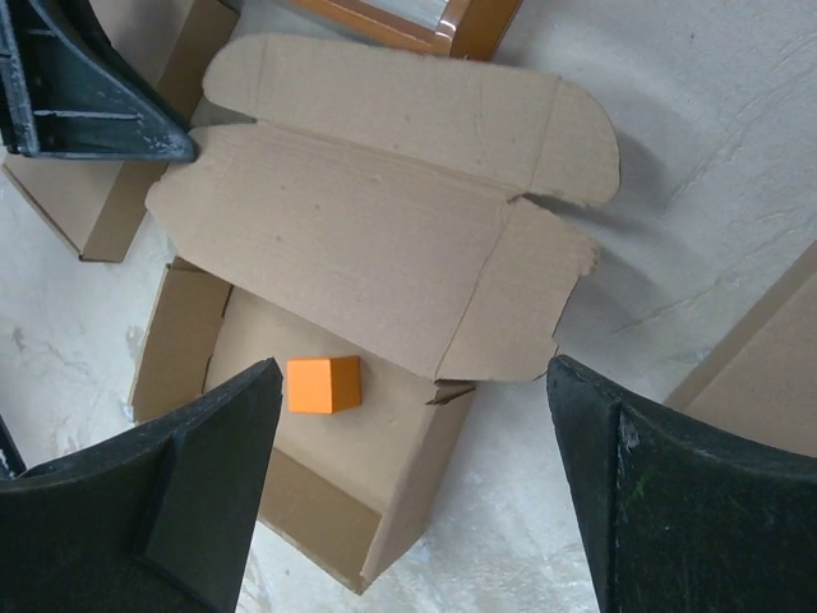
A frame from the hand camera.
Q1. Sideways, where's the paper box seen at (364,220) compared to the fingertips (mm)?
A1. Left by 25 millimeters.

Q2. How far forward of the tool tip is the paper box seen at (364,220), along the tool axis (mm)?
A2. Approx. 109 millimeters.

